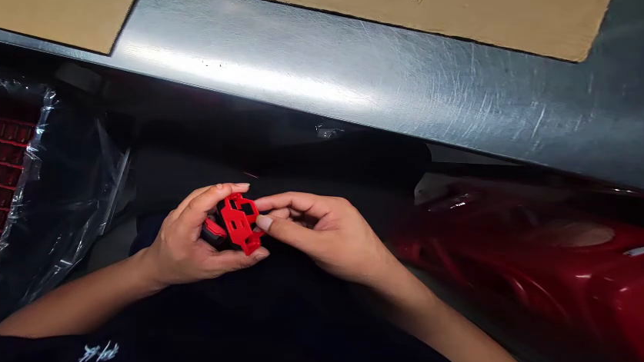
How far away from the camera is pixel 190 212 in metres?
0.189

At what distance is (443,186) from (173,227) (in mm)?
1291

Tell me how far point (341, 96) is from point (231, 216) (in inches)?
6.95

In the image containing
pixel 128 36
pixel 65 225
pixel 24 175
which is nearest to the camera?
pixel 128 36

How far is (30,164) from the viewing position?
0.706 feet

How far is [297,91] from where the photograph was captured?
227mm

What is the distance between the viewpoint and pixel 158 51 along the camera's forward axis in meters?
0.171

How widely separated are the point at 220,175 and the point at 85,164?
374mm

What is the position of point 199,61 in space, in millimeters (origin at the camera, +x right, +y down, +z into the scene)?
(-104, -147, 187)

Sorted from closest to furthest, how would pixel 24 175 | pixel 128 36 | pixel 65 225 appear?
pixel 128 36 → pixel 24 175 → pixel 65 225

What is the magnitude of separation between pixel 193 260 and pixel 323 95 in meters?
0.229

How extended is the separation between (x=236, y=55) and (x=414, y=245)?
1.088 meters

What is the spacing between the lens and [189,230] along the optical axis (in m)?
0.192

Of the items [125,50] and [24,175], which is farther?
[24,175]

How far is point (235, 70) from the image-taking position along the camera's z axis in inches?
7.93

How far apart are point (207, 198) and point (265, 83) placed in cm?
15.1

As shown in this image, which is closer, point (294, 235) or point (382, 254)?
point (294, 235)

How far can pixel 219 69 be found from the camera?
196 millimetres

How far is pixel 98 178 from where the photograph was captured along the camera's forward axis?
1.236 feet

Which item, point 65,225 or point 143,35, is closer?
point 143,35

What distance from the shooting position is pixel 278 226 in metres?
0.216

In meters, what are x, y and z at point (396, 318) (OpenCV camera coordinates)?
(0.052, 0.151, 0.281)

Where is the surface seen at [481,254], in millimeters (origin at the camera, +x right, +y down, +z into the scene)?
(449, 288, 1107)
